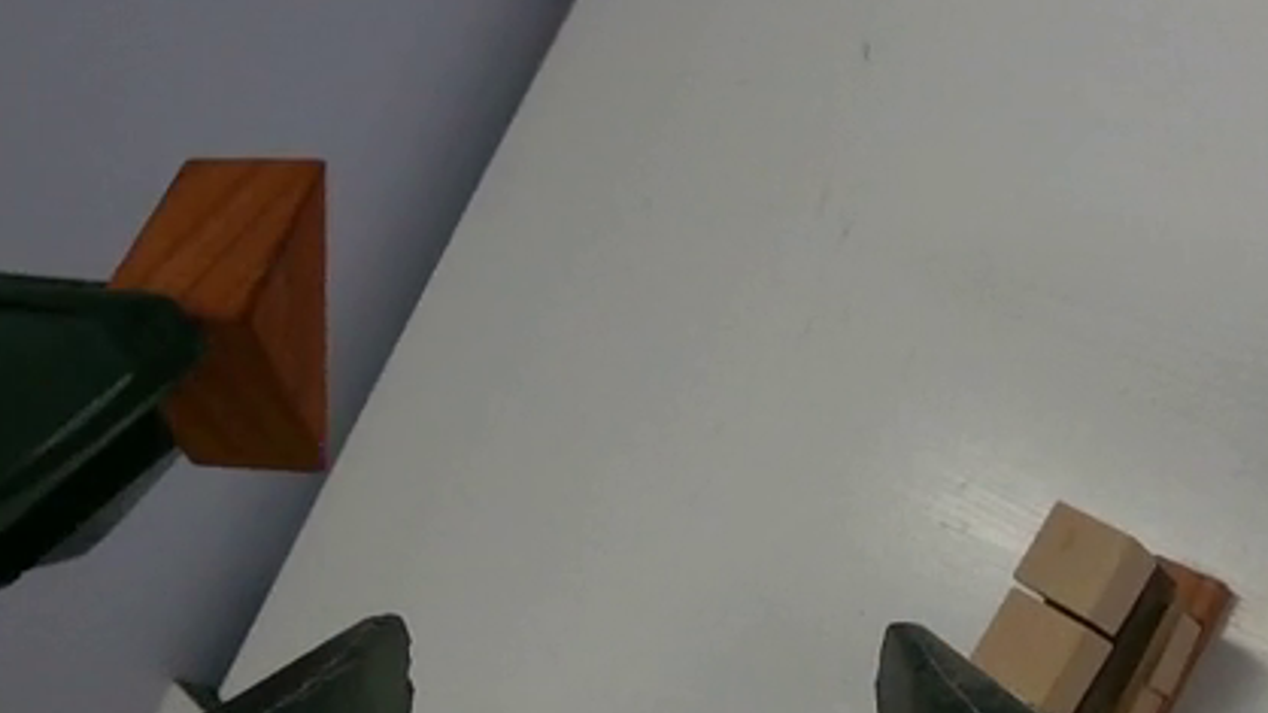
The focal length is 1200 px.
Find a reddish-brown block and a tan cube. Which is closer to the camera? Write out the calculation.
Reddish-brown block: pixel (229, 247), depth ≈ 20.7 cm
Tan cube: pixel (1032, 650), depth ≈ 38.3 cm
Comparison: 20.7 < 38.3
Closer to the camera: reddish-brown block
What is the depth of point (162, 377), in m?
0.200
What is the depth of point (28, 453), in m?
0.202
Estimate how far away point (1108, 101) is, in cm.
55.7
